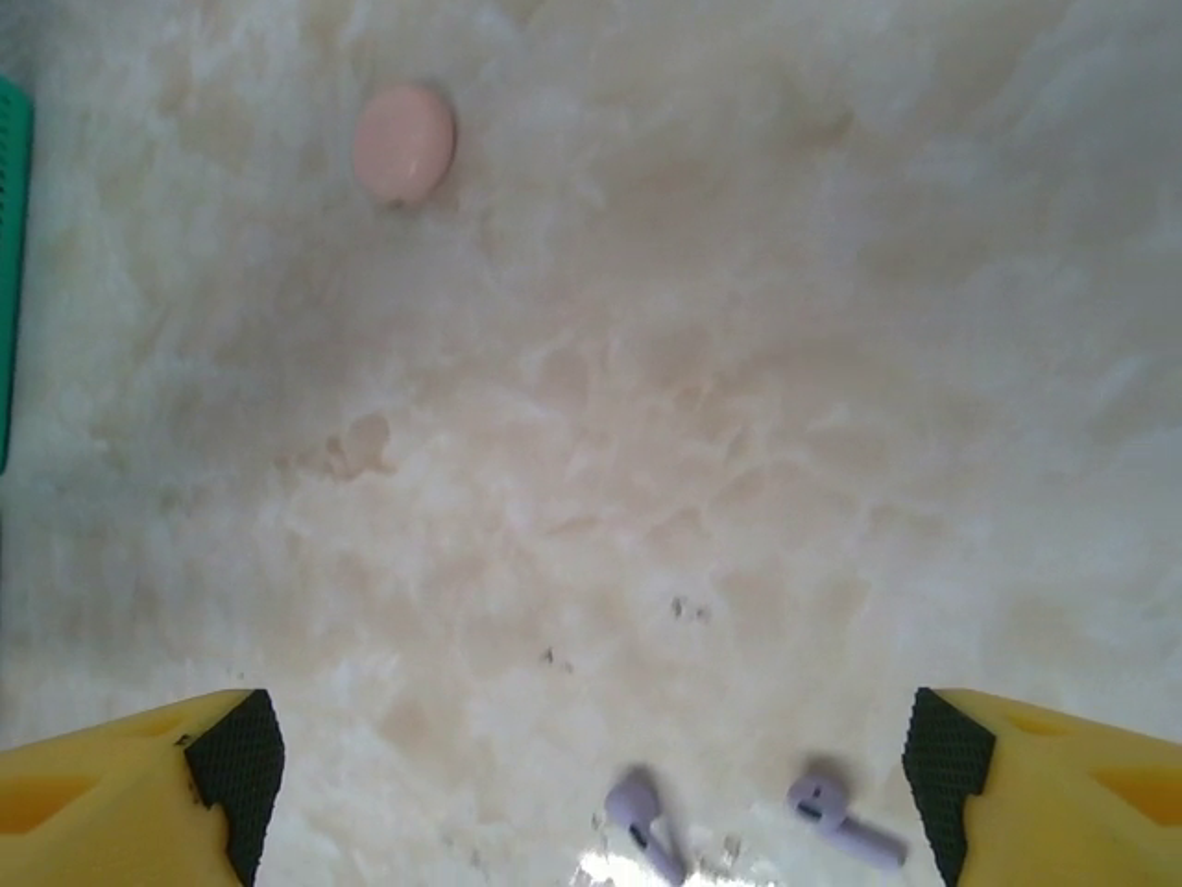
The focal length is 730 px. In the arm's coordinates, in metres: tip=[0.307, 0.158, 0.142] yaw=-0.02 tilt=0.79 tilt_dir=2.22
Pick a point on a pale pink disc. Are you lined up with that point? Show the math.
Pale pink disc: pixel (403, 146)
Spot straight below the gripper: (842, 630)
Gap right in the picture ~ -0.154 m
Gap up in the picture ~ 0.183 m
Picture right, in the arm's axes = (cos(yaw), sin(yaw)) = (cos(-0.02), sin(-0.02)) = (1.000, -0.020)
Picture up, in the arm's axes = (-sin(yaw), cos(yaw)) = (0.020, 1.000)
Move = gap right * picture right + gap up * picture up = -0.154 * (1.000, -0.020) + 0.183 * (0.020, 1.000) = (-0.150, 0.186) m
Goal = tip + move = (0.307, 0.158) + (-0.150, 0.186) = (0.157, 0.344) m
Length of the move = sqrt((-0.150)**2 + 0.186**2) = 0.239 m
Lined up (within 0.02 m)? 0.239 >= 0.02, so no
